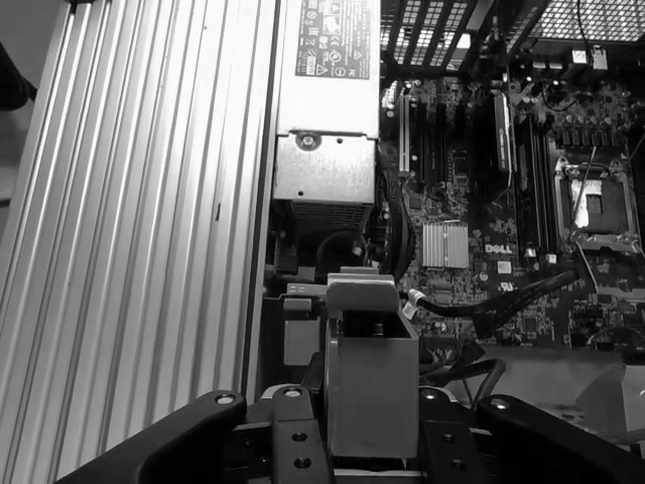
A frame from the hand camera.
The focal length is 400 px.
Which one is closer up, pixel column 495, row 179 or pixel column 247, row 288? Pixel column 495, row 179
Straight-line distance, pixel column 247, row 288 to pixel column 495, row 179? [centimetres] 25.2 cm
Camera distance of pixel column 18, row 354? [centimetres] 38.0 cm
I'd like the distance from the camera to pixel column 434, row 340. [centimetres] 36.3 cm
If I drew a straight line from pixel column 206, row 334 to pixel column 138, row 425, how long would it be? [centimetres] 10.1 cm
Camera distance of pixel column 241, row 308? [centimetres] 39.6 cm
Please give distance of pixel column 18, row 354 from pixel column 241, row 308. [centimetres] 21.7 cm
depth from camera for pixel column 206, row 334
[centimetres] 38.9 cm
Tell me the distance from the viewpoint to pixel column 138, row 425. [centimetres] 36.8 cm
